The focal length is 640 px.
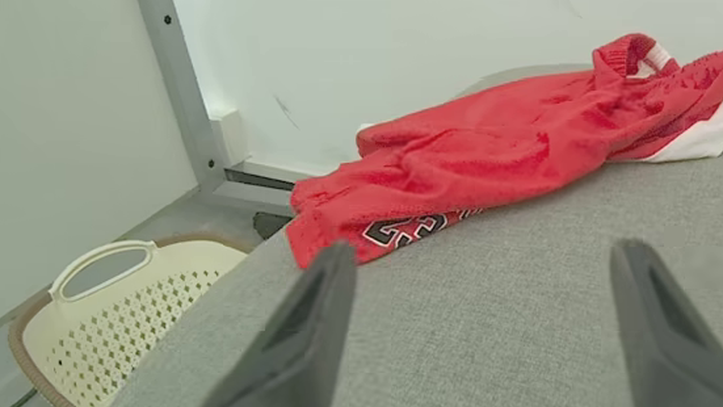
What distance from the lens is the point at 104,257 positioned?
2.619 ft

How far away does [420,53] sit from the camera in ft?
2.73

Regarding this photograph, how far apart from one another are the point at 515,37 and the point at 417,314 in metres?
0.54

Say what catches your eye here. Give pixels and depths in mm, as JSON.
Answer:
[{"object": "basket", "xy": [127, 322], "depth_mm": 793}]

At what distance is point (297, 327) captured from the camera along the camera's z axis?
0.09 metres

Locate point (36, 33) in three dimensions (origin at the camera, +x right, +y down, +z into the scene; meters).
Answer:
(-0.373, -0.196, 0.817)

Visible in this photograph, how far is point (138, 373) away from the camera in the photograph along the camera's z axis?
0.34m

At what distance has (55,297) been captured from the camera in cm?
72.5

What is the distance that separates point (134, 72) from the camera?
0.93 meters

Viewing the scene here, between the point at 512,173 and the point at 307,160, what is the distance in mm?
691

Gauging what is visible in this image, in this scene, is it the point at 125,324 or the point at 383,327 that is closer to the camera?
the point at 383,327

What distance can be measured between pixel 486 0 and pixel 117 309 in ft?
1.84

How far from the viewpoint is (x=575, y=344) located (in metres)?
0.26

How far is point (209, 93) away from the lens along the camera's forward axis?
1.05 metres

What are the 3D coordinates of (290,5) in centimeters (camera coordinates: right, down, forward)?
(-9.3, -26.7, 90.8)

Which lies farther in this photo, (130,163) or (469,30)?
(130,163)

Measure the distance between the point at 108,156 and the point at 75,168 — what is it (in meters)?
0.05

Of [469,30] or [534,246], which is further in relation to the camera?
[469,30]
